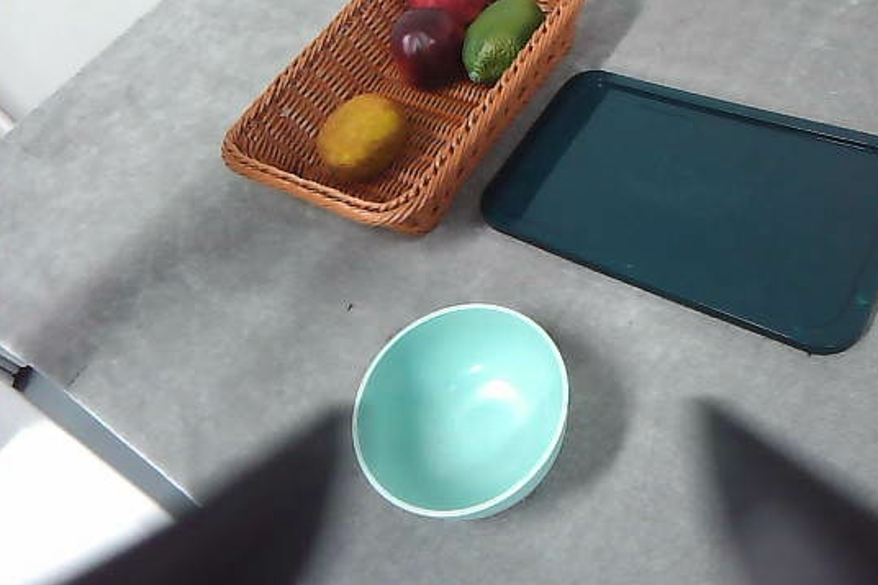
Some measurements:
Input: On screen, relative to the flat dark rectangular tray at column 705, row 205, is the brown wicker basket at column 343, row 74 up or down?
Output: up
Input: The green fruit at column 502, row 35: which way does the yellow-brown fruit have to move to get there, right or left?
Output: right
Input: Which horizontal direction in the frame leads the flat dark rectangular tray at column 705, row 205 to the green fruit at column 502, row 35?
Output: left
Input: which way does the brown wicker basket at column 343, row 74 need to move to get to the green fruit at column 502, row 35? left or right?
Output: right
